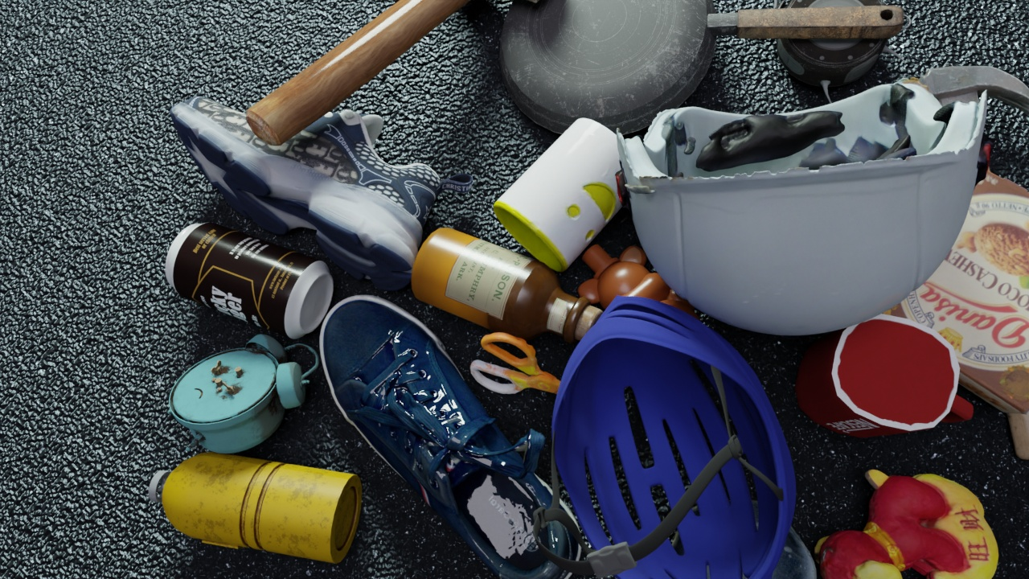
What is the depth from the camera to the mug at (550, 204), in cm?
62.8
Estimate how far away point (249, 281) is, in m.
0.609
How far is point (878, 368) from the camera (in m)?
0.519
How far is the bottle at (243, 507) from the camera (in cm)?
59.9
